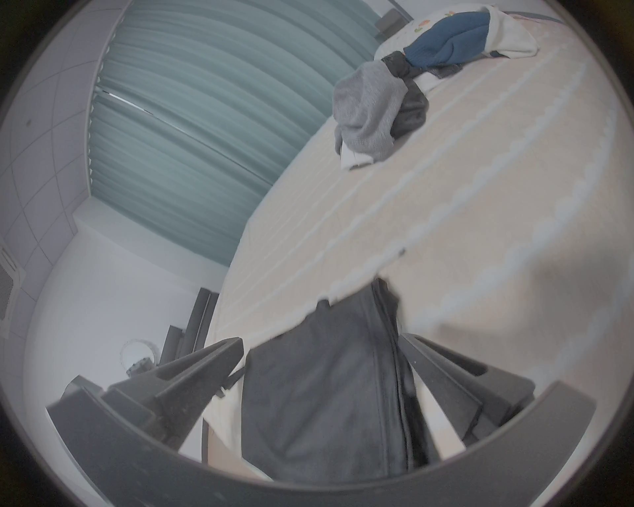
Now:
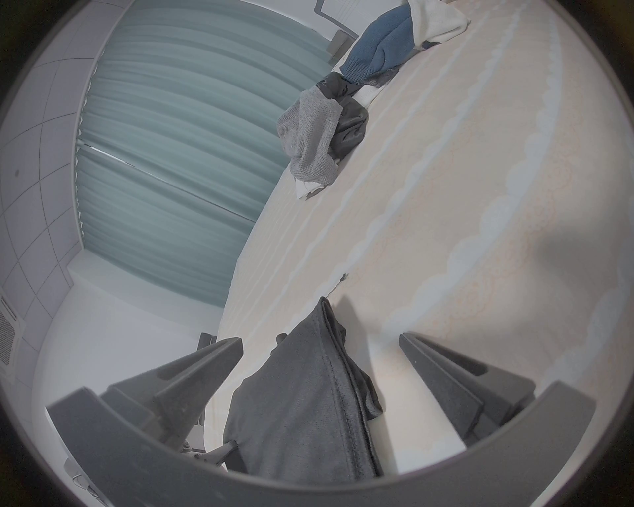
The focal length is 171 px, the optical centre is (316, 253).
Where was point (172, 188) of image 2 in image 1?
[191, 140]
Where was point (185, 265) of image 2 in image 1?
[194, 220]
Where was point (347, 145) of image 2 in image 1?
[407, 127]
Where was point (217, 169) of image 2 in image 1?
[240, 125]
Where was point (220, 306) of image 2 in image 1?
[225, 264]
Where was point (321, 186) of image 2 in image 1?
[371, 161]
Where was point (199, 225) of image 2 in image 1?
[213, 181]
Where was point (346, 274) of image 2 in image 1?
[405, 250]
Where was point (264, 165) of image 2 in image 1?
[290, 128]
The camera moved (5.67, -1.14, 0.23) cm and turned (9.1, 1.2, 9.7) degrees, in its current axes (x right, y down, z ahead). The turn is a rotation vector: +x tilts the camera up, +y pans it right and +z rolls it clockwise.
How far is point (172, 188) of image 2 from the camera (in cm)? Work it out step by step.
In image 1: (191, 140)
Lens distortion: too large to triangulate
Depth by eye ≈ 122.5 cm
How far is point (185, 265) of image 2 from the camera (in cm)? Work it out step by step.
In image 1: (194, 220)
Lens distortion: too large to triangulate
Depth by eye ≈ 176.6 cm
